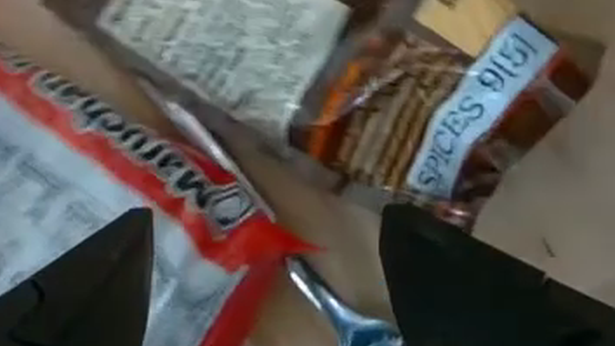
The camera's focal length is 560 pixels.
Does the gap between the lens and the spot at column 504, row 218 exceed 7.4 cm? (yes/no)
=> Yes.
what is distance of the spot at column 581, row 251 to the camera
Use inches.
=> Roughly 5.8 in.
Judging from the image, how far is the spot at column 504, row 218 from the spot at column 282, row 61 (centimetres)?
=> Roughly 6.8 cm.
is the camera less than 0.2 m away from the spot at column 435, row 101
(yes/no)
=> Yes.
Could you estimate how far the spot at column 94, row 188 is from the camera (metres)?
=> Roughly 0.123 m.
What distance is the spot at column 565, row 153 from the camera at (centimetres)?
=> Roughly 14.4 cm.
